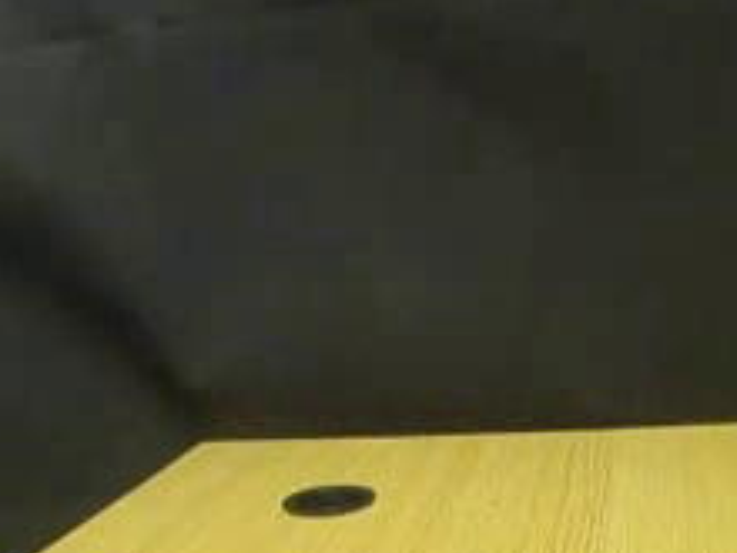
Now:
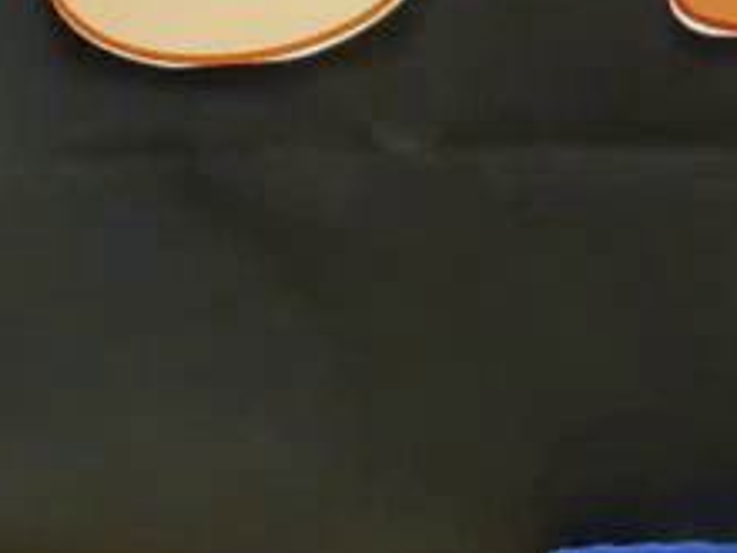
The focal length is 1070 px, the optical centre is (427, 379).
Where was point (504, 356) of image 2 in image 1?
[733, 185]
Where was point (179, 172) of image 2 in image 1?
[388, 17]
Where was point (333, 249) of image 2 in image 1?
[553, 85]
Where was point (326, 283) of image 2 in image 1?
[548, 119]
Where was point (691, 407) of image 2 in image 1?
out of view
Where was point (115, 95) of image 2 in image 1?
out of view
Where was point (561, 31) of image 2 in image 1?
out of view
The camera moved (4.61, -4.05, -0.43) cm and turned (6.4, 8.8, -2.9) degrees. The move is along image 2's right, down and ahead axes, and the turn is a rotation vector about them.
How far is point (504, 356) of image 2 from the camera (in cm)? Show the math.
Same point in image 1: (733, 185)
Lens distortion: too large to triangulate
Depth by eye ~ 67.0 cm
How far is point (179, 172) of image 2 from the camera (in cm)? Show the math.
Same point in image 1: (388, 17)
Lens distortion: too large to triangulate
Depth by eye ~ 65.9 cm
